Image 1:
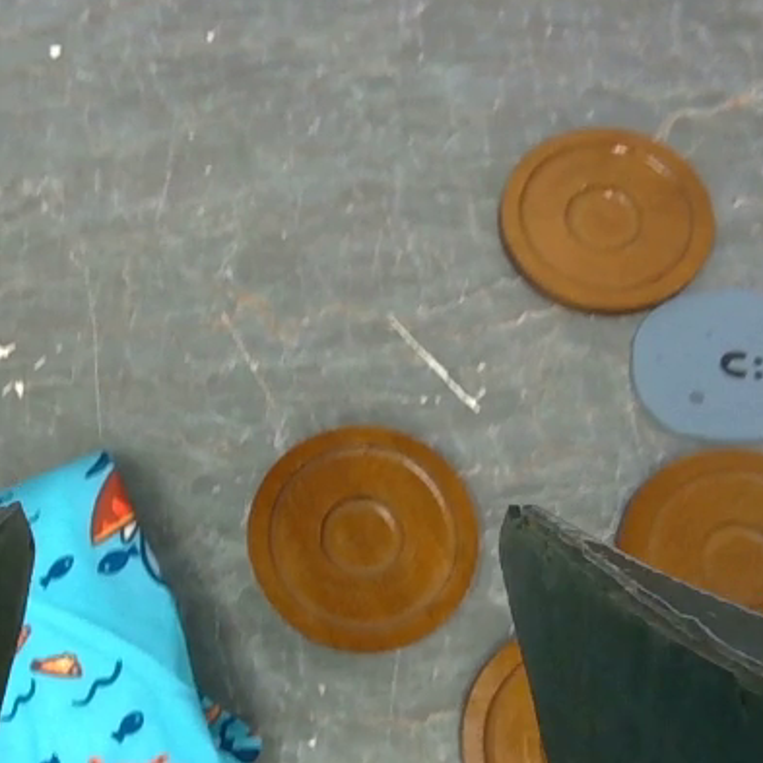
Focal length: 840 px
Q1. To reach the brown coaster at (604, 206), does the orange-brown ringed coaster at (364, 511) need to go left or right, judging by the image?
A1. right

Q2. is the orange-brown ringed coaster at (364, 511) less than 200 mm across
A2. yes

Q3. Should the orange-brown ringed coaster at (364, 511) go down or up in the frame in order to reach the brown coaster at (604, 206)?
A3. up

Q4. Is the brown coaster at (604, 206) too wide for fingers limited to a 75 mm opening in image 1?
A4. yes

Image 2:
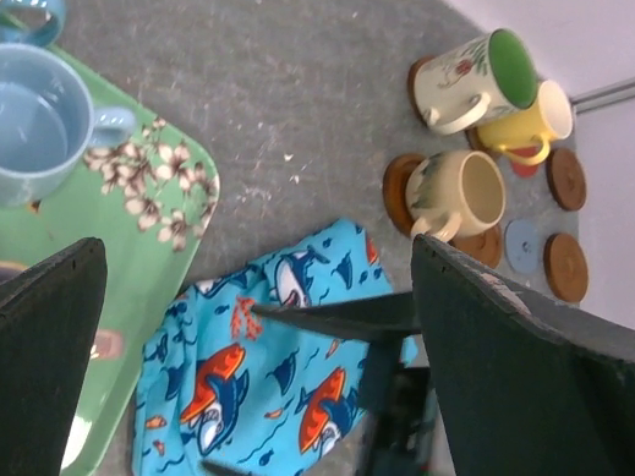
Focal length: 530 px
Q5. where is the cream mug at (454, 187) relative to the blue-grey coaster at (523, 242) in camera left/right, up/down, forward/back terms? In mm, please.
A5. 181 to the left; 83 up; 215 back

